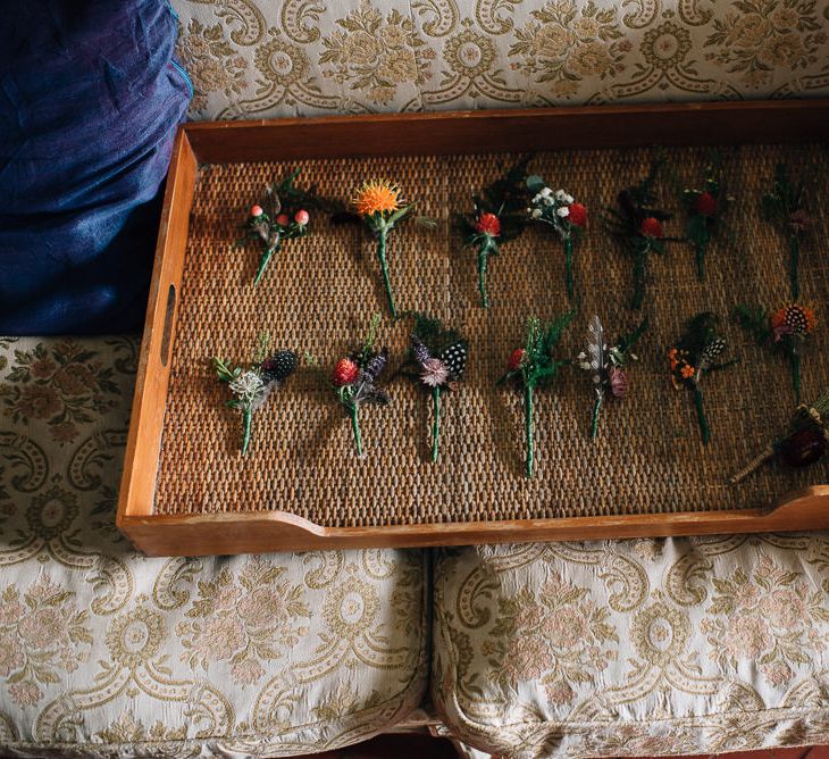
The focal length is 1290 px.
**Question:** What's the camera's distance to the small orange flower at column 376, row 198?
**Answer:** Approximately 103.7 cm

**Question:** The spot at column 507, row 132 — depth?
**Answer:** Approximately 106.5 cm

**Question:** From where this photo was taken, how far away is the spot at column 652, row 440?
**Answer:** Approximately 98.2 cm

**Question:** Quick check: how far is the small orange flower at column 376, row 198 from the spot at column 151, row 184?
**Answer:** Approximately 17.9 cm

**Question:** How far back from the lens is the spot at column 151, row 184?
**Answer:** Approximately 102.1 cm

